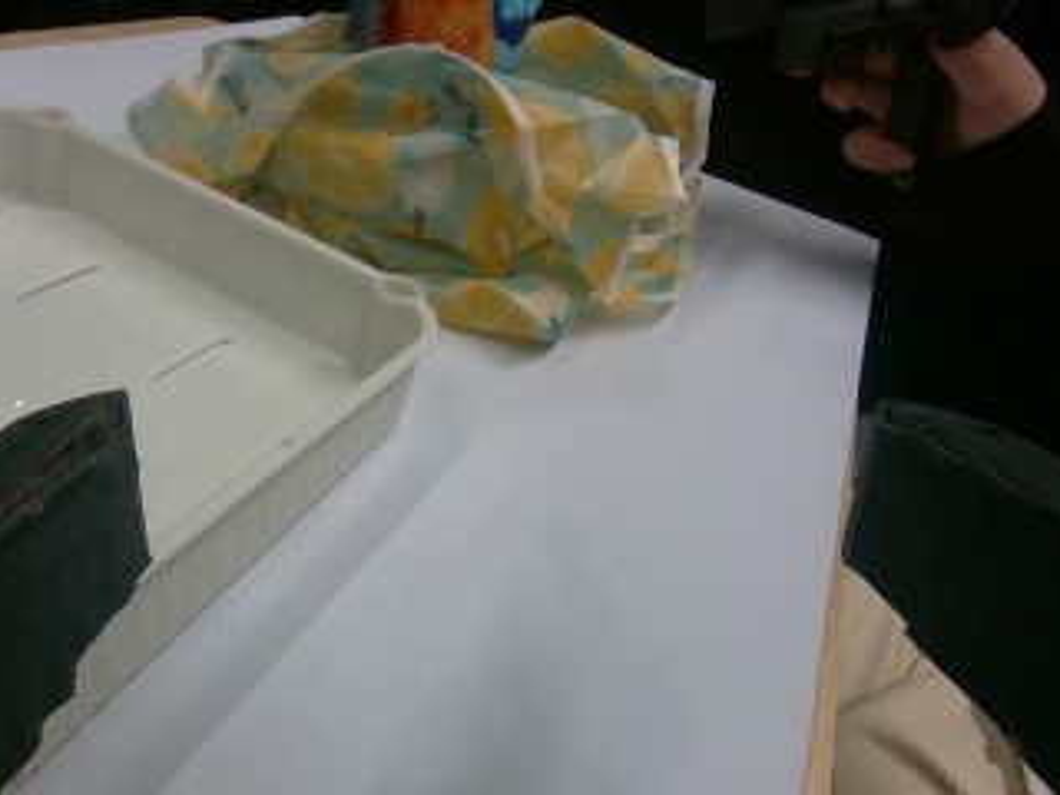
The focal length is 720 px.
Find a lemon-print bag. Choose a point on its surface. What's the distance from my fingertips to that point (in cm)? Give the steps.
Where the fingertips would meet: at (488, 445), depth ≈ 11.4 cm
Lemon-print bag: at (501, 187), depth ≈ 27.1 cm
Ahead = object depth − fingertip depth = 27.1 − 11.4 = 15.7 cm
Right of the fingertips ≈ 1.8 cm
Down from the fingertips ≈ -8.7 cm
Distance = √(ahead² + right² + down²) = √(15.7² + 1.8² + (-8.7)²) = 18.0 cm
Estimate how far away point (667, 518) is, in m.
0.231
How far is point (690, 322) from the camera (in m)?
0.341
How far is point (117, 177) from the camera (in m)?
0.270
